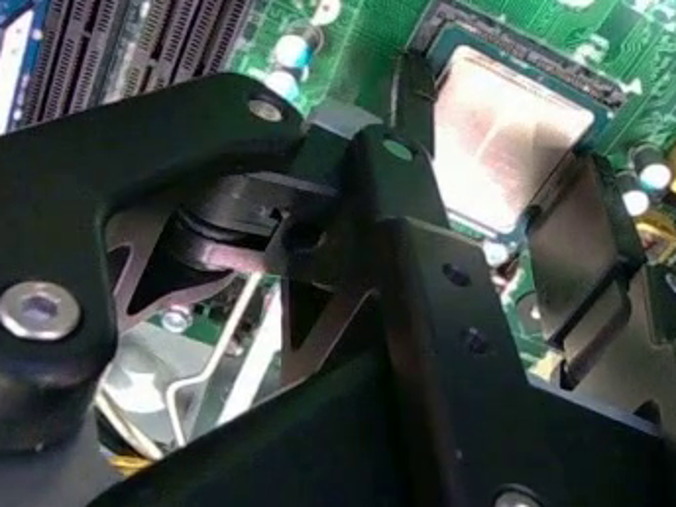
Q: Guess how far the surface at <313, 454> is from the lens.
A: 7.1 cm.
Q: the camera and the surface at <392, 262> less than 6 cm apart? Answer yes or no.
A: No.
Q: What distance is there between the surface at <362, 281> and the surface at <12, 287>?
A: 3.9 cm.
Q: If you measured from the camera, would the surface at <12, 287> or the surface at <254, 168> be closer?
A: The surface at <12, 287>.
Q: Estimate the camera's range to the surface at <303, 234>.
A: 11.5 cm.
Q: How far from the camera would you say the surface at <207, 193> is?
A: 10.4 cm.
Q: Determine whether the surface at <362, 281> is located at a distance greater than 14 cm from the camera. Answer yes or no.
A: No.
